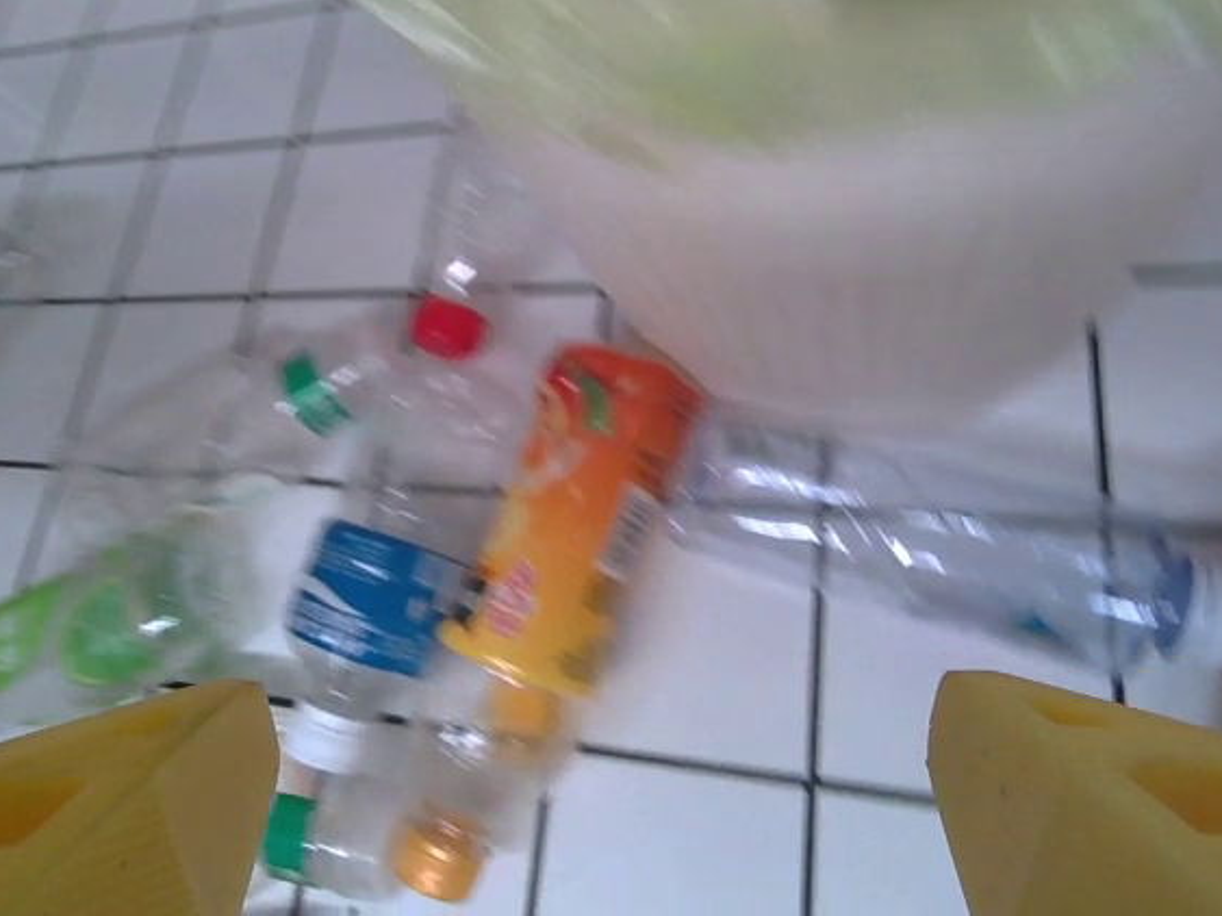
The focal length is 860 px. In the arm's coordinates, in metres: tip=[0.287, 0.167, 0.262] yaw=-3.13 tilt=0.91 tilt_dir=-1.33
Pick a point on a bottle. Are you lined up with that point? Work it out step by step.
Bottle: at (1099, 591)
Where the gripper would land if lowered vertically: (797, 761)
Error right in the picture ~ 0.111 m
Error up in the picture ~ 0.052 m
Picture right, in the arm's axes = (cos(yaw), sin(yaw)) = (cos(-3.13), sin(-3.13)) = (-1.000, -0.012)
Picture up, in the arm's axes = (-sin(yaw), cos(yaw)) = (0.012, -1.000)
Move = error right * picture right + error up * picture up = 0.111 * (-1.000, -0.012) + 0.052 * (0.012, -1.000) = (-0.110, -0.053) m
New position = tip + move = (0.287, 0.167) + (-0.110, -0.053) = (0.177, 0.114) m
Length of the move = sqrt((-0.110)**2 + (-0.053)**2) = 0.122 m
Lined up (within 0.02 m)? 0.122 >= 0.02, so no
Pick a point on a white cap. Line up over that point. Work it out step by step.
White cap: at (324, 741)
Where the gripper would land if lowered vertically: (797, 761)
Error right in the picture ~ -0.168 m
Error up in the picture ~ 0.010 m
Picture right, in the arm's axes = (cos(yaw), sin(yaw)) = (cos(-3.13), sin(-3.13)) = (-1.000, -0.012)
Picture up, in the arm's axes = (-sin(yaw), cos(yaw)) = (0.012, -1.000)
Move = error right * picture right + error up * picture up = -0.168 * (-1.000, -0.012) + 0.010 * (0.012, -1.000) = (0.168, -0.008) m
New position = tip + move = (0.287, 0.167) + (0.168, -0.008) = (0.455, 0.159) m
Length of the move = sqrt(0.168**2 + (-0.008)**2) = 0.168 m
Lined up before the move (within 0.02 m)? 0.168 >= 0.02, so no
